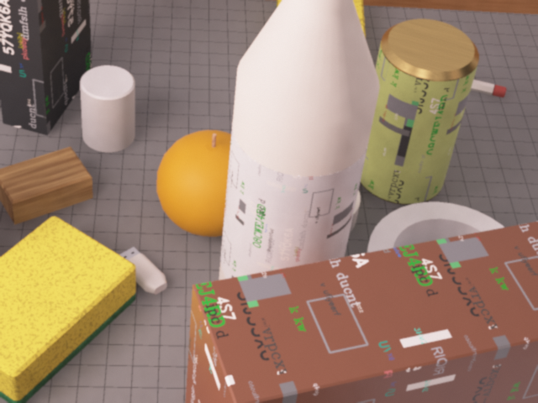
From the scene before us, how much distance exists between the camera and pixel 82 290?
64.0 centimetres

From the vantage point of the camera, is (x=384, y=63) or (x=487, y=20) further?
(x=487, y=20)

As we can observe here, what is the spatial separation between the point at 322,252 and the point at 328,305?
0.189m

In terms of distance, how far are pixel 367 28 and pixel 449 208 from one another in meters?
0.246

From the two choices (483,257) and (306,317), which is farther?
(483,257)

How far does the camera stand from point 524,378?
0.436 m

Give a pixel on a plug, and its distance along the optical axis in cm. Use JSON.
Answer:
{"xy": [145, 272], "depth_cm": 68.5}

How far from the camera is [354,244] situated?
734mm

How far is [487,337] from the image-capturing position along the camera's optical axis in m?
0.415

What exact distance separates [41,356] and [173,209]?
0.138 m

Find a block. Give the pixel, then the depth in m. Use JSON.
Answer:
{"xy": [44, 185], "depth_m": 0.715}

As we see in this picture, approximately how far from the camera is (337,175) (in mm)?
565

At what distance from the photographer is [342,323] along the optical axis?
1.356 ft

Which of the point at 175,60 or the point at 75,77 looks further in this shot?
the point at 175,60

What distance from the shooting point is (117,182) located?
0.756m

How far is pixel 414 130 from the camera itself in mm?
711

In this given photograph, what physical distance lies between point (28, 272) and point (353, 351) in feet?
0.989

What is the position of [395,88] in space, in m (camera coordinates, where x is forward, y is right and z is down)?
(0.697, 0.083, -0.075)

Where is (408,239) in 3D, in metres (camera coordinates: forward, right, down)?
(0.730, 0.097, 0.026)
